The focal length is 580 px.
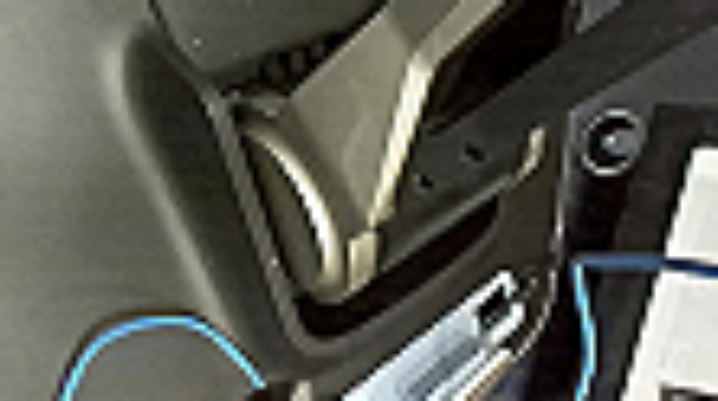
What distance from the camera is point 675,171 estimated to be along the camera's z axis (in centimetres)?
95.8

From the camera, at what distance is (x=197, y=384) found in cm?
34.2

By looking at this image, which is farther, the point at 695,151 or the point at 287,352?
the point at 695,151

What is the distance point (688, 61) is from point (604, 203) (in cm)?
55.8

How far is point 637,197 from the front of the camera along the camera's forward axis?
99.2cm

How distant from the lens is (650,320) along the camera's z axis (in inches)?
36.74

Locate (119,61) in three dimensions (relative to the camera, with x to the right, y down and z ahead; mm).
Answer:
(-126, -73, 304)

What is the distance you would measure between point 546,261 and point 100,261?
37.7 centimetres

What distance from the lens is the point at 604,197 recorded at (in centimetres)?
111.5

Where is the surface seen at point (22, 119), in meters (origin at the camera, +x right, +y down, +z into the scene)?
(-0.163, -0.039, 0.282)

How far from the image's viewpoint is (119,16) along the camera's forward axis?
0.304 metres

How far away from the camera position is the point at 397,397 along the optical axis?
43.1 centimetres

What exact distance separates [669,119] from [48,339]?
1001mm

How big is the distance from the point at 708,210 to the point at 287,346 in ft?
2.704

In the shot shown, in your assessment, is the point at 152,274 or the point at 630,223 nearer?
the point at 152,274

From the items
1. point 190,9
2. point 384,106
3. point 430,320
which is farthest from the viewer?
point 430,320

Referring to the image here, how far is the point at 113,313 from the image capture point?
12.36 inches

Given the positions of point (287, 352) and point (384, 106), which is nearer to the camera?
point (384, 106)

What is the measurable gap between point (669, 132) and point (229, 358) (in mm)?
901

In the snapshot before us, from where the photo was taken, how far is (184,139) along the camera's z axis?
309mm

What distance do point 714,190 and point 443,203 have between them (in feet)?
2.557

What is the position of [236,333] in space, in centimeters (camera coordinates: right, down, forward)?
(-7.4, 8.0, 35.5)

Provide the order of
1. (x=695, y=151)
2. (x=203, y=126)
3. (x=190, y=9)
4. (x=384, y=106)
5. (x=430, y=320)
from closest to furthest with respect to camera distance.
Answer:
(x=384, y=106) → (x=203, y=126) → (x=190, y=9) → (x=430, y=320) → (x=695, y=151)
